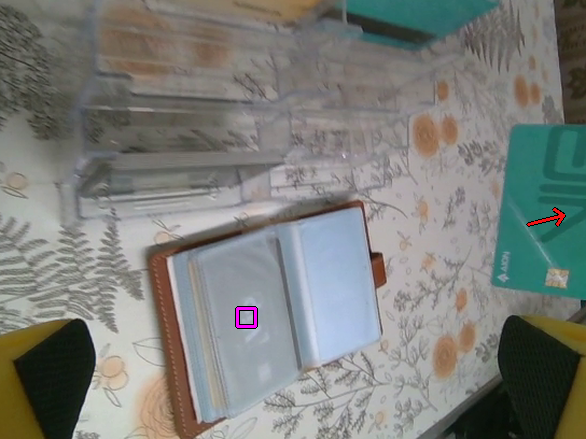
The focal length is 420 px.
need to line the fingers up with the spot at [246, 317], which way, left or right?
left
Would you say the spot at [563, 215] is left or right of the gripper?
right
